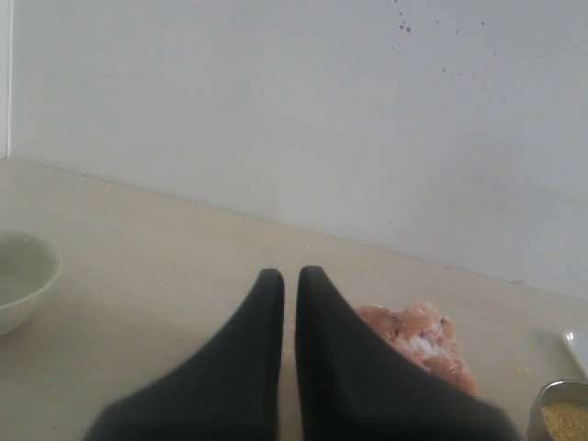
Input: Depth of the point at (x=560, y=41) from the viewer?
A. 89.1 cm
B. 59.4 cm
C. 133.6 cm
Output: B.
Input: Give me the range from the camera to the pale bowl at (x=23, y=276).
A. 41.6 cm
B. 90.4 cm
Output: A.
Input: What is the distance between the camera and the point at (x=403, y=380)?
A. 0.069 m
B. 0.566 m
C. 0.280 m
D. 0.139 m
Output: A.
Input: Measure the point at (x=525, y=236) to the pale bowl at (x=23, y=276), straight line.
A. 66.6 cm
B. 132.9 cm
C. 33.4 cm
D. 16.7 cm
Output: A.
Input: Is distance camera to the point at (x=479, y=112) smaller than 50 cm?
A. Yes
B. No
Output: B.
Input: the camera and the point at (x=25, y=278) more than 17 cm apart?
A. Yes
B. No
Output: A.
